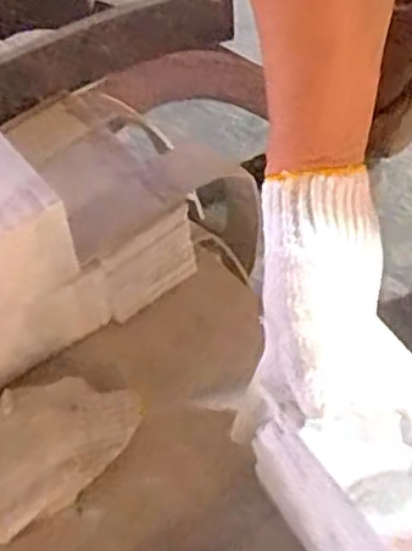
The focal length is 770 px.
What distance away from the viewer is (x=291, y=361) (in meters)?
0.379

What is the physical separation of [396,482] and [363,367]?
0.192 feet

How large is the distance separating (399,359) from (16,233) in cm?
22.7

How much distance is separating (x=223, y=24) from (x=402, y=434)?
1.321 ft

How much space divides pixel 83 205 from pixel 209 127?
0.435m

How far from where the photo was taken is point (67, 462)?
0.505m

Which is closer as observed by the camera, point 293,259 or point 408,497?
point 408,497

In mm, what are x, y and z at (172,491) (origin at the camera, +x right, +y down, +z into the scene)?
(-21, 139, 510)

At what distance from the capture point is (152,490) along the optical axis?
0.512 m

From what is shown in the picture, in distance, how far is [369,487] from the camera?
363mm

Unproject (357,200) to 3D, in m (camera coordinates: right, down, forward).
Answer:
(0.084, -0.042, 0.417)

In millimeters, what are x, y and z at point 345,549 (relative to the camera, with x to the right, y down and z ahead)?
(71, 137, 392)

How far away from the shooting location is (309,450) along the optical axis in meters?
0.378

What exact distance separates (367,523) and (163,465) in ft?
0.635

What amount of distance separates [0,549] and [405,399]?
0.917 feet

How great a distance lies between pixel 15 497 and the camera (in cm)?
48.7

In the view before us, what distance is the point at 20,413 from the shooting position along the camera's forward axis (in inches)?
20.02

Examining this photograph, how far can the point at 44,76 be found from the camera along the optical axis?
591 mm

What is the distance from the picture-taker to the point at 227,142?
3.081 feet
